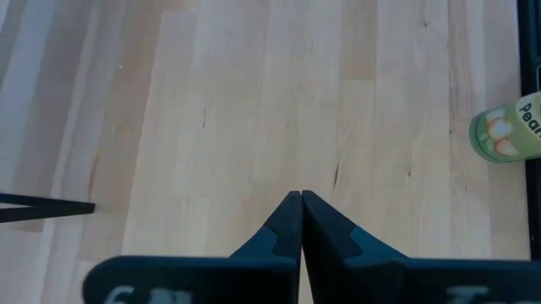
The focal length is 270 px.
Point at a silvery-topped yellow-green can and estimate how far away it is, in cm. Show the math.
Location: (505, 127)
Endpoints: (503, 105), (511, 161)
Size in the image = sqrt((511 - 503)^2 + (161 - 105)^2) = 57 px
Physical size ≈ 6.3 cm
Depth = focal length * physical size / size in the image = 270 * 6.3 / 57 = 29.8 cm
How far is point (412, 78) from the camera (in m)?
0.347
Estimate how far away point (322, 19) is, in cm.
35.8
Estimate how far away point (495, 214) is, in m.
0.322
